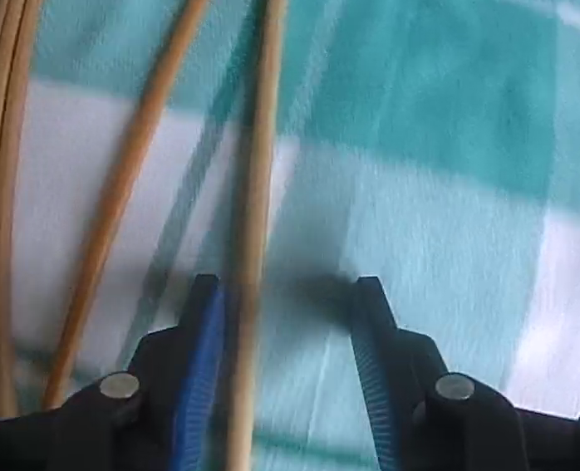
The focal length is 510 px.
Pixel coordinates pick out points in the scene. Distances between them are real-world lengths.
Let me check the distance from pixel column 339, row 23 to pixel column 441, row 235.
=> It comes to 7.1 centimeters.
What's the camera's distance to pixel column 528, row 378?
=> It's 12.4 centimeters away.
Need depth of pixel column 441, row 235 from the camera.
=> The depth is 13.2 centimeters.
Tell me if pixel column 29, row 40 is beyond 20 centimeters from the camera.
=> no
